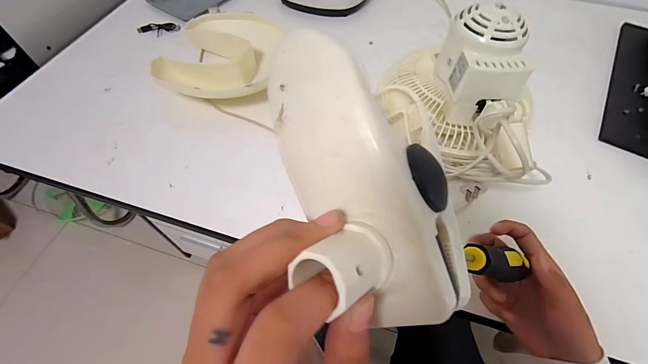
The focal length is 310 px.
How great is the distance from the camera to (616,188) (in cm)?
38.9

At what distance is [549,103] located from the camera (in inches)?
18.80

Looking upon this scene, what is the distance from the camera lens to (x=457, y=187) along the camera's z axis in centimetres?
38.6

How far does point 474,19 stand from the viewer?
33.8cm

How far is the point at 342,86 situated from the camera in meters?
0.128

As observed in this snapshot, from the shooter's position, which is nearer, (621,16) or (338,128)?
(338,128)

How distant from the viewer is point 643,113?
0.447m

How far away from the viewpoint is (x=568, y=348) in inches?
10.05

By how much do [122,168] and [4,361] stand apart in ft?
3.705

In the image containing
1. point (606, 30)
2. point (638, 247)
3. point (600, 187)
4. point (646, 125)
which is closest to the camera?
point (638, 247)

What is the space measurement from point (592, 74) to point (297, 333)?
0.659m

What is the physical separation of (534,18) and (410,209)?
2.320 ft

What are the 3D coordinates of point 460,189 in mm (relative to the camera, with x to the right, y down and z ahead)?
(172, 9, 385)

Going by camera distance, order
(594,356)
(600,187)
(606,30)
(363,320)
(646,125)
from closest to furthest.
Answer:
(363,320) → (594,356) → (600,187) → (646,125) → (606,30)

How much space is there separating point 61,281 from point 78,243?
0.145 metres

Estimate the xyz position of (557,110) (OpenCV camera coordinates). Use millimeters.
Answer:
(354, -108, 465)

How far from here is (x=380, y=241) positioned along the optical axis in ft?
0.388

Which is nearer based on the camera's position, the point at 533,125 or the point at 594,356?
the point at 594,356

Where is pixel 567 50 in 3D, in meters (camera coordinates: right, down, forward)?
(0.440, -0.238, 0.557)

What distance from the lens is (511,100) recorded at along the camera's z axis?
13.74 inches

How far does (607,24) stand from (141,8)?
2.938 ft

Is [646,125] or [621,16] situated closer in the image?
[646,125]

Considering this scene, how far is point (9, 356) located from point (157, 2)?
1230mm
